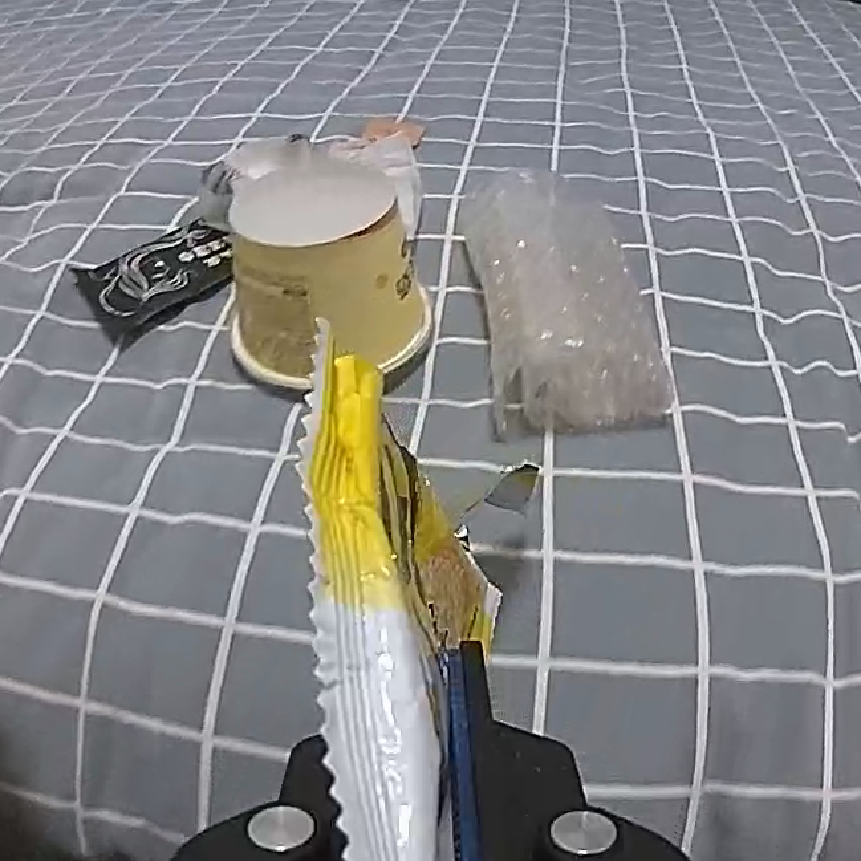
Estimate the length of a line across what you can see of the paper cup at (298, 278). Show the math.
True size: about 6.8 cm
Edges: (236, 291), (410, 255)
Size in pixels = sqrt((410 - 236)^2 + (291 - 255)^2) = 178 px
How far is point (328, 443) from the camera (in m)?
0.096
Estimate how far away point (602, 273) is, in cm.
30.5
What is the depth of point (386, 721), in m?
0.080
